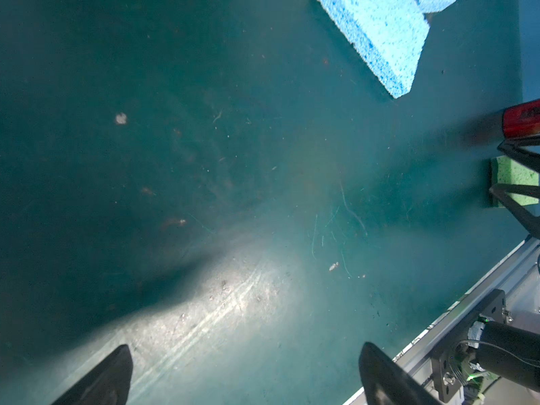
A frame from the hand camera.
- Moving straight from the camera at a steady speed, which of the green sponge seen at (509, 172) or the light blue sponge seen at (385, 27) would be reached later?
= the green sponge
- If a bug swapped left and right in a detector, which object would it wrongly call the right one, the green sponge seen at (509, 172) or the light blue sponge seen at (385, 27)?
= the light blue sponge
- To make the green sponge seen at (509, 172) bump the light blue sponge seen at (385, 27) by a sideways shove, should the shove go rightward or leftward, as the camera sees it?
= leftward
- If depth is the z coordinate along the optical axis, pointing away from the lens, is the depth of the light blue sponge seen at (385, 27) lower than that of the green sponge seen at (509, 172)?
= yes
